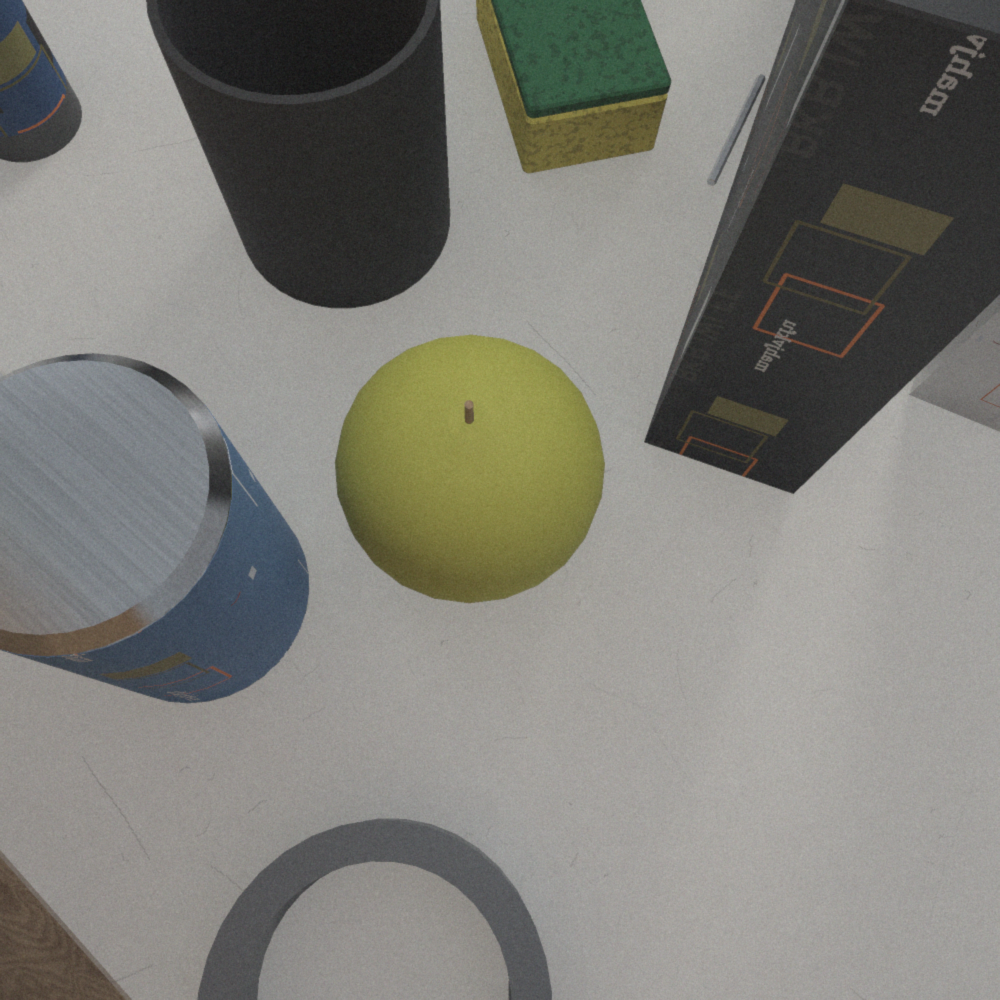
What distance separates the can near [138, 535] from the camera (centimetres)? Just the number.
20.1

What distance separates pixel [471, 354] from the camera (centimetres)? Just the number.
25.9

What distance separates pixel [665, 504] from the camera (centimetres)? Just the number.
32.2

What distance separates pixel [868, 121] from the camera (centimetres)? Just the number.
16.7

What distance separates pixel [760, 455] from the camera (centimetres)? Just the number.
30.5

What distance separates pixel [384, 479] from the camera (centimetres)? Just the number.
24.9

Checking: how far is pixel [384, 479] from the can near [138, 535] (centimetres)? Just the number.
7.0

